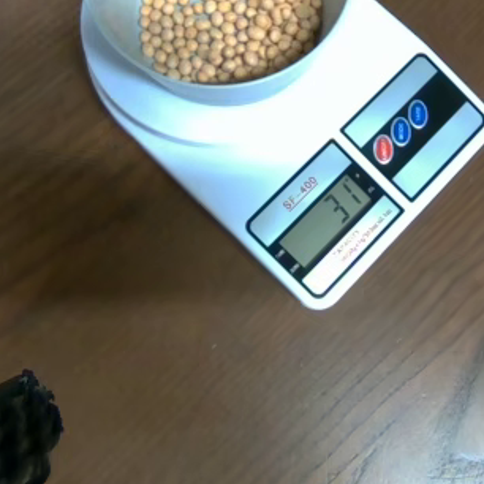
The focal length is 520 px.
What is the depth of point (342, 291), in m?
0.267
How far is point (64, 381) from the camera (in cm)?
26.4
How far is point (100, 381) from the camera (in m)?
0.265
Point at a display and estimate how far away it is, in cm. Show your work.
Position in the image: (344, 201)
Opposite edges: (291, 255), (360, 187)
Span in the image = √((360 − 291)² + (255 − 187)²) = 97 px
Actual span ≈ 5.1 cm
Distance = focal length × actual span / span in the image = 520 × 5.1 / 97 = 27.3 cm
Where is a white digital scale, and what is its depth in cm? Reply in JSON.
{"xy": [317, 166], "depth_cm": 27.2}
